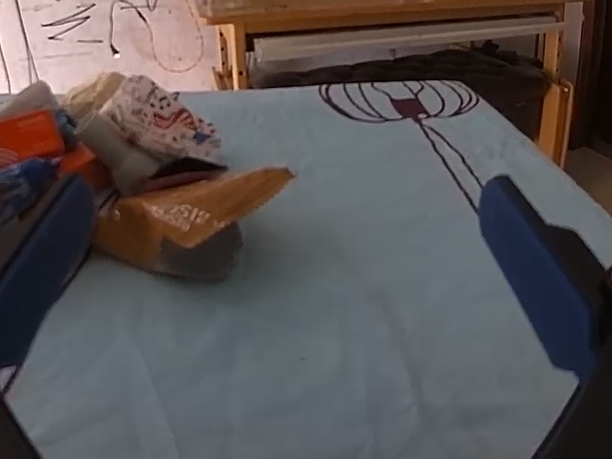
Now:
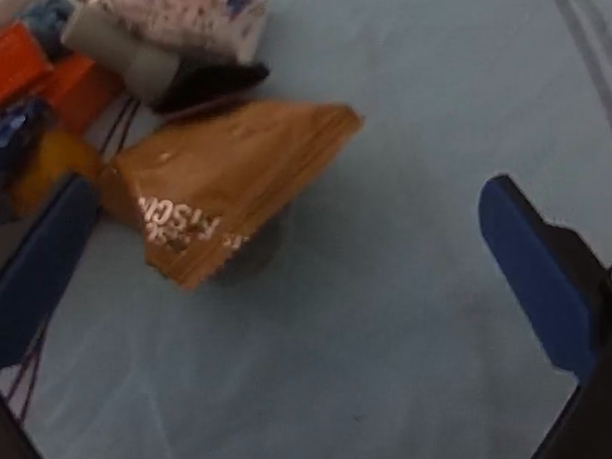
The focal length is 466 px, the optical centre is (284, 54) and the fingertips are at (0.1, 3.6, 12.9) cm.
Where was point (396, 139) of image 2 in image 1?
[311, 217]
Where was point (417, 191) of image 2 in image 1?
[329, 242]
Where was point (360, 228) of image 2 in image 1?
[290, 260]
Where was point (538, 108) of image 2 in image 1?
[414, 201]
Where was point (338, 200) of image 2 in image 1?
[272, 246]
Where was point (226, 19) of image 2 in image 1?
[194, 144]
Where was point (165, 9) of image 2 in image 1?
[151, 130]
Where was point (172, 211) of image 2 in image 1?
[178, 207]
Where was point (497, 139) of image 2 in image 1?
[385, 216]
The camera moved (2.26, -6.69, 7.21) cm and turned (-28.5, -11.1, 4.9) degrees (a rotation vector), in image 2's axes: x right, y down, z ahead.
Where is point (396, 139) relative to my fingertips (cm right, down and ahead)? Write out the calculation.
In image 1: (311, 217)
Lens distortion: small
Corrected for the turn = (311, 217) rotated by (28.5, 11.1, -4.9) degrees = (406, -28)
Disparity in y = -28 - 139 = -167 px
Pixels from centre = -28 - 54 = -82 px
Depth = (focal length * move down - pixels from centre * move ahead) / disparity = (466 * (-6.69) - (-82) * 7.21) / (-167) = (-3117.54 - (-591.22)) / (-167) = -2526.32 / (-167) = 15.1 cm
Right of the camera ≈ 3.8 cm
Down from the camera ≈ 2.9 cm
From the fingertips = (right, down, depth) - fingertips = (3.8, 2.9, 15.1) - (0.1, 3.6, 12.9) = (3.7, -0.7, 2.2) cm
Would closing now pinch that exact spot? no
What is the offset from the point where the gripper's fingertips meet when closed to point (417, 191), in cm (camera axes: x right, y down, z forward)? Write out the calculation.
In image 1: (329, 242)
Lens distortion: small
Corrected for the turn = (329, 242) rotated by (28.5, 11.1, -4.9) degrees = (424, -6)
Disparity in y = -6 - 191 = -197 px
Pixels from centre = -6 - 54 = -60 px
Depth = (focal length * move down - pixels from centre * move ahead) / disparity = (466 * (-6.69) - (-60) * 7.21) / (-197) = (-3117.54 - (-432.6)) / (-197) = -2684.94 / (-197) = 13.6 cm
Right of the camera ≈ 4.2 cm
Down from the camera ≈ 4.3 cm
From the fingertips = (right, down, depth) - fingertips = (4.2, 4.3, 13.6) - (0.1, 3.6, 12.9) = (4.1, 0.7, 0.7) cm
Would closing now pinch that exact spot? maybe
